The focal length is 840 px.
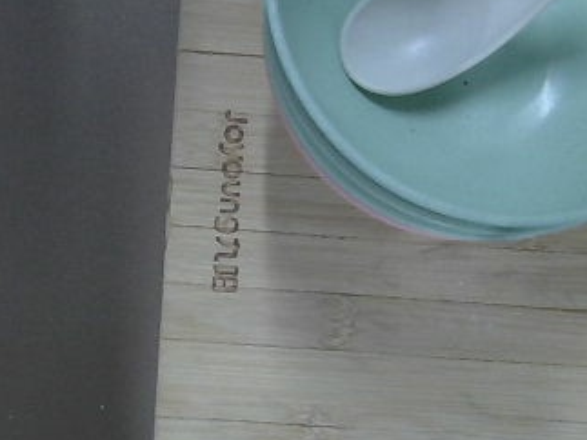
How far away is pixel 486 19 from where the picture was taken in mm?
262

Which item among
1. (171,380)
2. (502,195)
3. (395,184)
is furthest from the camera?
(171,380)

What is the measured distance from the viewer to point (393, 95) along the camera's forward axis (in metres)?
0.267

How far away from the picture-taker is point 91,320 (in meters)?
0.336

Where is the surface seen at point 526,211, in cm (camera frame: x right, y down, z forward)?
(6.4, -0.2, 23.1)

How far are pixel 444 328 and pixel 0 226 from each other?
0.181 meters

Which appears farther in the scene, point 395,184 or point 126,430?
point 126,430

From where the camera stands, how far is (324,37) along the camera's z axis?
261mm

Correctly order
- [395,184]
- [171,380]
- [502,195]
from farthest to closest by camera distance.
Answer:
[171,380] → [502,195] → [395,184]

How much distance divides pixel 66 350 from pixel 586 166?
0.685 feet

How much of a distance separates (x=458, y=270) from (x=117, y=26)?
0.166 metres

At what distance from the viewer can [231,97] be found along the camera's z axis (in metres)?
0.327

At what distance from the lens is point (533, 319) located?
1.078 ft

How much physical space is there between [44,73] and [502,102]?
0.179 meters

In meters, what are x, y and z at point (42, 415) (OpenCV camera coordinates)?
(-0.101, 0.079, 0.335)

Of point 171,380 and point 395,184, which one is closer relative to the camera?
point 395,184

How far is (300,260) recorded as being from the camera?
1.069ft

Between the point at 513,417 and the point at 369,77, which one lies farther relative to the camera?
the point at 513,417

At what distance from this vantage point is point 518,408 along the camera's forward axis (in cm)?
32.8

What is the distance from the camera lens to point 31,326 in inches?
13.21

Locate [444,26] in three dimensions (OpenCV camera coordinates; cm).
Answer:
(4.7, -6.0, 26.5)

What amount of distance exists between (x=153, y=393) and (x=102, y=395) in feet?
0.067

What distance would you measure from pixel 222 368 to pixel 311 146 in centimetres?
12.0
